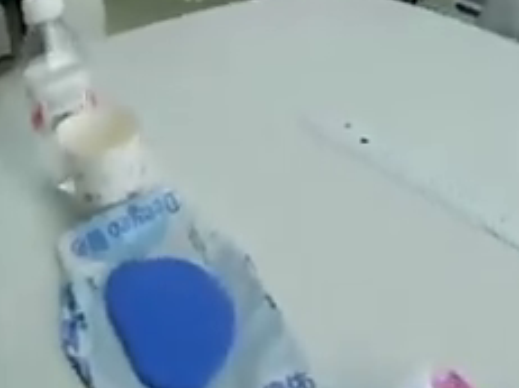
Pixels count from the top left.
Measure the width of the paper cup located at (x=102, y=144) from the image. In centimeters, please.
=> 5.8
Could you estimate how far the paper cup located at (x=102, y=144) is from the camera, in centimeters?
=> 32.3
